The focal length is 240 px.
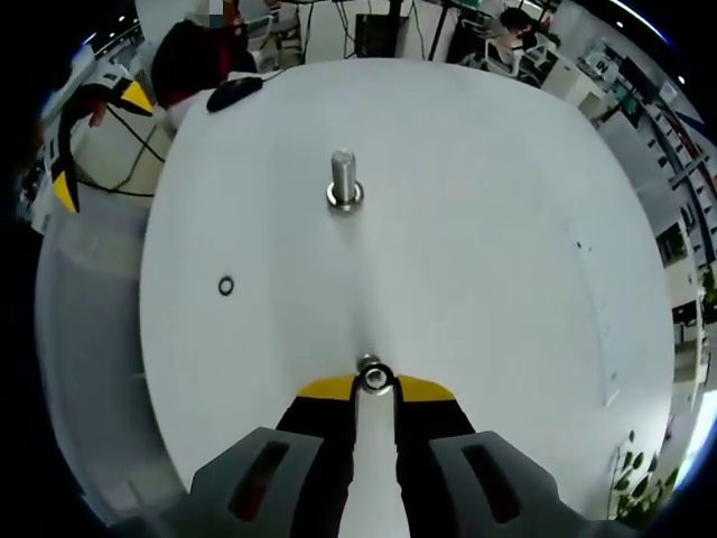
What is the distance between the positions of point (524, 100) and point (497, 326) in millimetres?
542

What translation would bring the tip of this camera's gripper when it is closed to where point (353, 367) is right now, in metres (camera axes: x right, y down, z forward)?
(-0.015, 0.015, 0.061)

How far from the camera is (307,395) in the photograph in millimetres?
83

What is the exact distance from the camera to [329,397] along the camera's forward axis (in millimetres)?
83

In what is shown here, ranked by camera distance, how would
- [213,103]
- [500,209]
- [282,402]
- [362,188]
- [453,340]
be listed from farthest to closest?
[213,103]
[500,209]
[362,188]
[453,340]
[282,402]

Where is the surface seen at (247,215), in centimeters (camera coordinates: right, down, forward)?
(-12.4, -6.1, 22.1)

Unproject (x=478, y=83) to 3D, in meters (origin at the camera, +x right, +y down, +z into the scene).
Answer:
(0.240, -0.407, 0.342)

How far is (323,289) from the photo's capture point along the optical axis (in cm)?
20.3

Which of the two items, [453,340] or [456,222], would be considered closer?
[453,340]

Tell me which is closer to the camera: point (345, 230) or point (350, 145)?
point (345, 230)

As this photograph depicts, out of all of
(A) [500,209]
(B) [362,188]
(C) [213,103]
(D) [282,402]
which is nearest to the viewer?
(D) [282,402]

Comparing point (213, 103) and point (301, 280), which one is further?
point (213, 103)

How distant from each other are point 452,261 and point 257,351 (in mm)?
196

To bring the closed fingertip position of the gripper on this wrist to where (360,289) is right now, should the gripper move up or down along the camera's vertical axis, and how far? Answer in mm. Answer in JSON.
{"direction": "up", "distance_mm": 48}

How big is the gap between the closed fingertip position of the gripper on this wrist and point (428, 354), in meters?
0.083

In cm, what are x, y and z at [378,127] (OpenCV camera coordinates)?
(1.5, -19.1, 26.7)

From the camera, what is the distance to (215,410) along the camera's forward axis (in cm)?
16.4

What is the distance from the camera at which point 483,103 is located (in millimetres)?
313

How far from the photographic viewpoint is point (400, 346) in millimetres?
193

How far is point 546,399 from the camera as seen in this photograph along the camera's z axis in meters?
0.179

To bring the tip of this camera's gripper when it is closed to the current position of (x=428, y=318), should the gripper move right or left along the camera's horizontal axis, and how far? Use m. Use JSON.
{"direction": "right", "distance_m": 0.050}

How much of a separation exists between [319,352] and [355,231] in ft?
0.373

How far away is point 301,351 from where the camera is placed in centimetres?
18.7

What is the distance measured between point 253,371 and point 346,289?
4.38 inches

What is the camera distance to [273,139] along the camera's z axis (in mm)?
254

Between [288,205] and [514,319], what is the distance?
0.257 metres

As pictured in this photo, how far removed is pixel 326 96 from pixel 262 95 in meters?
0.118
